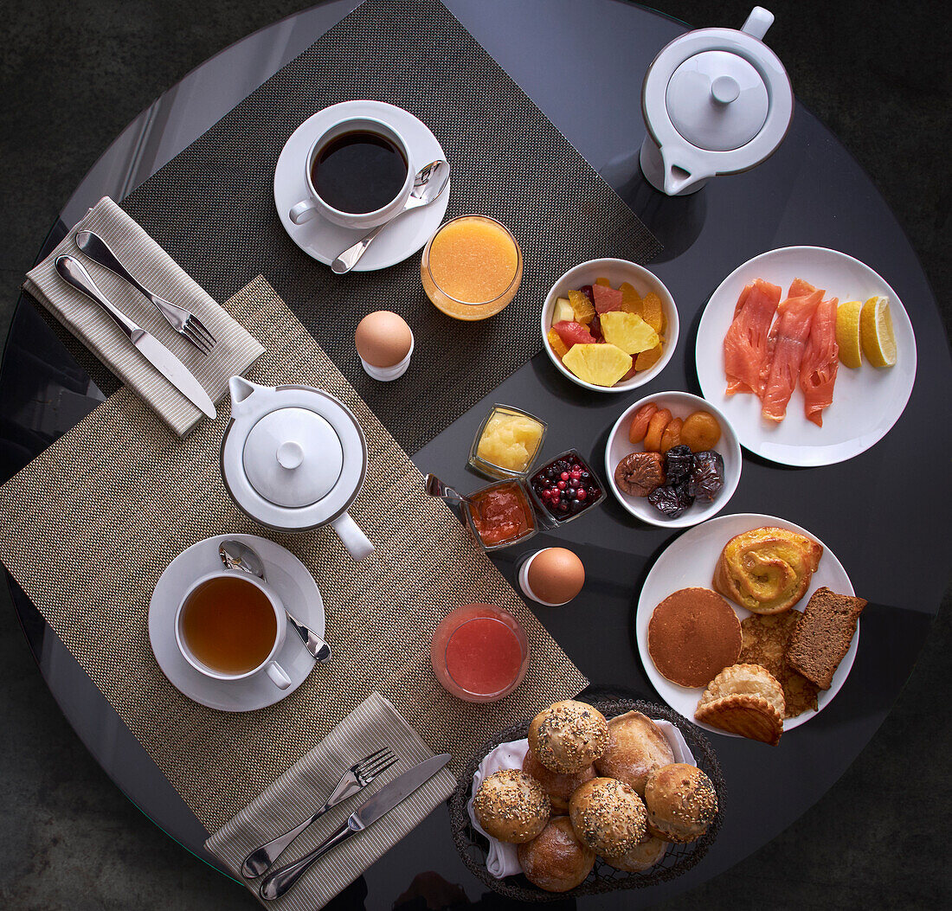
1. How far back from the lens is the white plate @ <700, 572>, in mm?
930 mm.
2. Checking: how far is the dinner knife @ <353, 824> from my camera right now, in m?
0.879 m.
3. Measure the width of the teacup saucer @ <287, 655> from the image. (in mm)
150 mm.
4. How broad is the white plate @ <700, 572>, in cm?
19.5 cm.
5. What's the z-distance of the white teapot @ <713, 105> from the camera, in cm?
85.4 cm.
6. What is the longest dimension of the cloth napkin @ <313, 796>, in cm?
19.6 cm.
